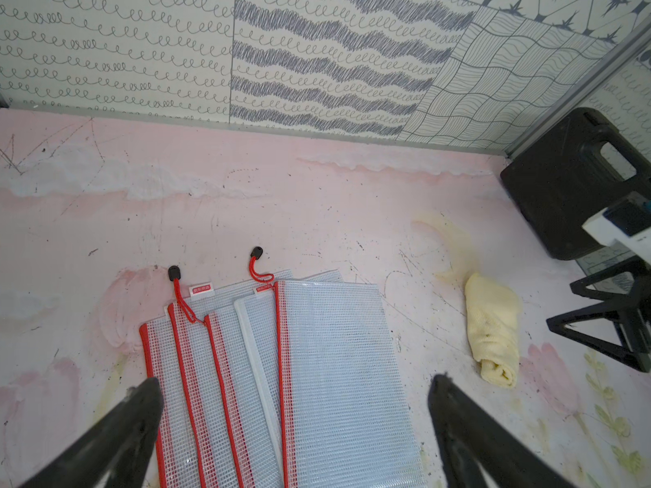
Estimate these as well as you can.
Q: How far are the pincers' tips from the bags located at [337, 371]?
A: The gap is 0.298m.
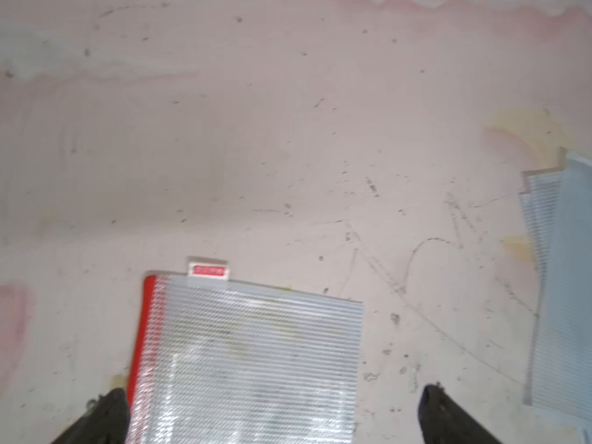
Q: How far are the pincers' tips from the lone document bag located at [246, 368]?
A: The gap is 0.143m.
